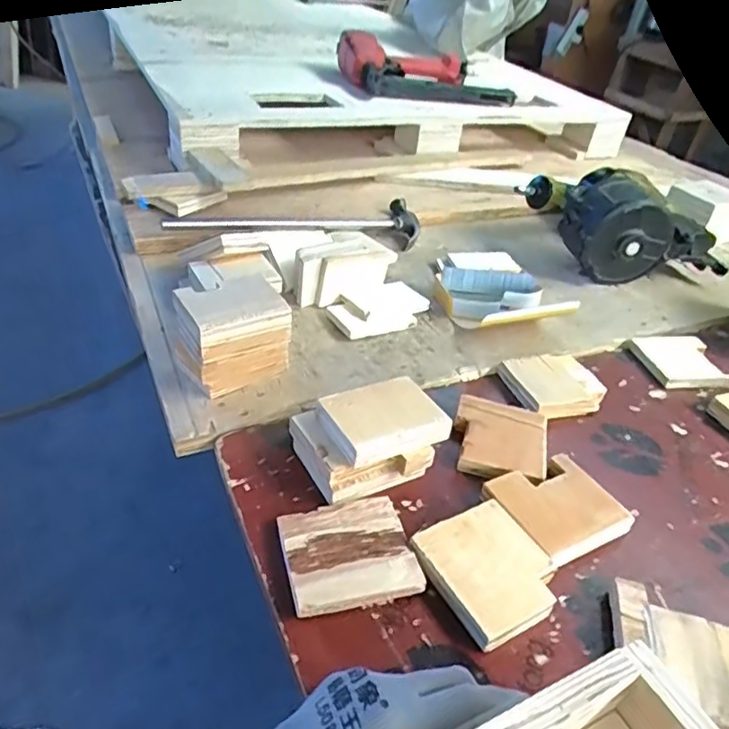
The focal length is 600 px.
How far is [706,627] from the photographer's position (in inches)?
15.88

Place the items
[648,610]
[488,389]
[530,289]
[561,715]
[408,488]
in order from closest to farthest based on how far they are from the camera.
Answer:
[561,715]
[648,610]
[408,488]
[488,389]
[530,289]

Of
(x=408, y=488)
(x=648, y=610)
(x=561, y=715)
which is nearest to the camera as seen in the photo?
(x=561, y=715)

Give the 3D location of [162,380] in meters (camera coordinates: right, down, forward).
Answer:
(-0.206, 0.016, 0.612)

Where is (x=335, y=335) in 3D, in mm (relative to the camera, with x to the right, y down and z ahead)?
(-33, -33, 673)

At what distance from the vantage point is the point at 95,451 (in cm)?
126.7

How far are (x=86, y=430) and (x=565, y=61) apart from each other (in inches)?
92.90

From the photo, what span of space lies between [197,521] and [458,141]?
881 mm

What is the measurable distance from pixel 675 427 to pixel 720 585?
0.188 m

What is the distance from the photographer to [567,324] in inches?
28.76

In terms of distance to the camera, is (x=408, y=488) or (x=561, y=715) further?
(x=408, y=488)

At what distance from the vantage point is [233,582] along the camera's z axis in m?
1.105

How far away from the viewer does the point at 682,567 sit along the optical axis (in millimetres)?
468

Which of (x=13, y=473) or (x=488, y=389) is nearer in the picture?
(x=488, y=389)

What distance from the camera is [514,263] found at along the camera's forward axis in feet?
2.722

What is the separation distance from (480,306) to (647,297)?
0.267 m

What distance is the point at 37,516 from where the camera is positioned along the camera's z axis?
1146 millimetres

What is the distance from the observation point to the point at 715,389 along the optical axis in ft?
2.143

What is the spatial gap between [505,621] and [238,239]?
48.8cm

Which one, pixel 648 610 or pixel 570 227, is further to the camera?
pixel 570 227

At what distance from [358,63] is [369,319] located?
27.20 inches

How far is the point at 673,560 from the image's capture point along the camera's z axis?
1.550 ft

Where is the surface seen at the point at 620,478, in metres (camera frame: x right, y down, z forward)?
(0.232, 0.103, 0.542)
